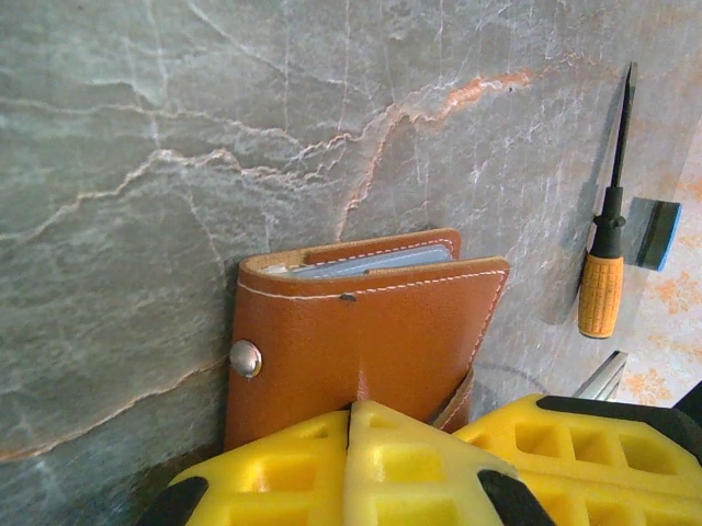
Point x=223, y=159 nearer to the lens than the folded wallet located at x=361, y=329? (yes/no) yes
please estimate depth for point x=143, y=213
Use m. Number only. 0.061
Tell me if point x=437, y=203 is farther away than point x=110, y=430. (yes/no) yes
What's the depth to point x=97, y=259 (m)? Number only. 0.058
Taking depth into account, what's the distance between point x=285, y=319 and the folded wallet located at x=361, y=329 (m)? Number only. 0.019
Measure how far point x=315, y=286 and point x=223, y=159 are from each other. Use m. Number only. 0.027
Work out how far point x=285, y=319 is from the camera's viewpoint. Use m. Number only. 0.076
